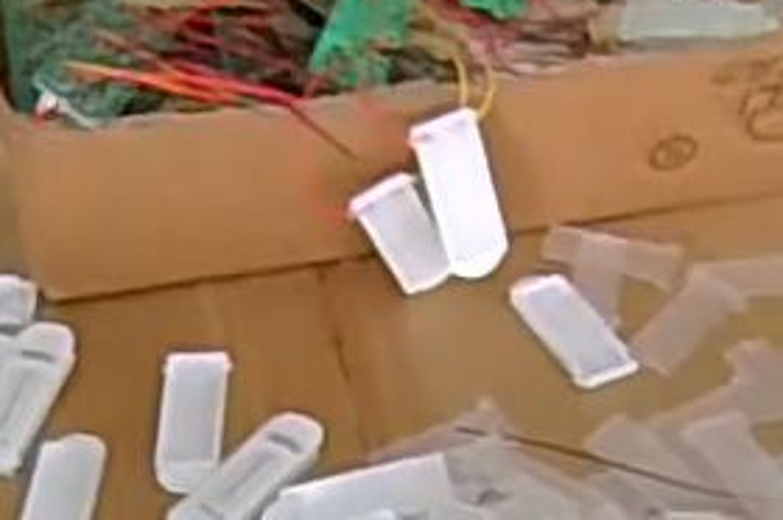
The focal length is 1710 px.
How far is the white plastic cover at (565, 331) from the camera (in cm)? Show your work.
Opposite edges: (527, 276), (616, 382)
Real span ≈ 4.6 cm
Span in pixels = √((616 − 527)² + (382 − 276)²) = 138 px
Distance from the camera = focal length × real span ÷ span in pixels = 1710 × 4.6 ÷ 138 = 57.0 cm
